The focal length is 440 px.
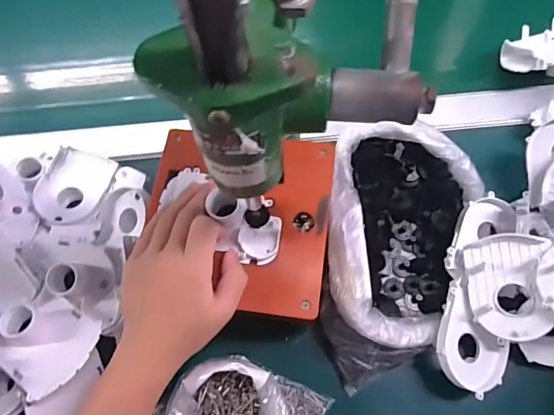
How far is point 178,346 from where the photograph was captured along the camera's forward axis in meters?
0.32

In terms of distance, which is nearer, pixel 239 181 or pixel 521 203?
pixel 239 181

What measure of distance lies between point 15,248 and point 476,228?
407 mm

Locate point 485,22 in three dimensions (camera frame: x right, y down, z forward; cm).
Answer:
(47.8, -42.3, 100.5)

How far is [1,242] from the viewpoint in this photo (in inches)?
14.99

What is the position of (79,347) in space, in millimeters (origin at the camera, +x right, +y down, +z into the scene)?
(-153, 109, 340)

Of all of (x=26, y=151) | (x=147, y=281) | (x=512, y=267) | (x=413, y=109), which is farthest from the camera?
(x=26, y=151)

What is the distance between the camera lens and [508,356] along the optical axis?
0.36 m

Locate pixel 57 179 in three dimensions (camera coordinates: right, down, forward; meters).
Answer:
(-0.215, -0.028, 0.429)

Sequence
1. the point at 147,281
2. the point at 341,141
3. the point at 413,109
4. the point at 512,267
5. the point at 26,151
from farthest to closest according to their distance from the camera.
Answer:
1. the point at 26,151
2. the point at 341,141
3. the point at 512,267
4. the point at 147,281
5. the point at 413,109

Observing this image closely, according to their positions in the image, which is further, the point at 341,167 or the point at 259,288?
the point at 341,167

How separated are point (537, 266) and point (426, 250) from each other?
93mm

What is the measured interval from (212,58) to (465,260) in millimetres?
294

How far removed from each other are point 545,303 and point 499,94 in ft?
0.79

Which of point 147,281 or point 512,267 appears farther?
point 512,267

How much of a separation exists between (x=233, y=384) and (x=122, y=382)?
8.6 centimetres

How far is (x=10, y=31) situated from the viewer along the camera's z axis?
1.38 metres

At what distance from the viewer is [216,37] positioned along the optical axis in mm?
156

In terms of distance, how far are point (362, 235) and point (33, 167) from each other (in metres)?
0.32

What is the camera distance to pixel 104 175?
17.33 inches

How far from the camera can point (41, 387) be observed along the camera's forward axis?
32.8cm

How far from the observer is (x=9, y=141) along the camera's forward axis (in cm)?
45.8

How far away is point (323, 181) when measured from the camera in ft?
1.23
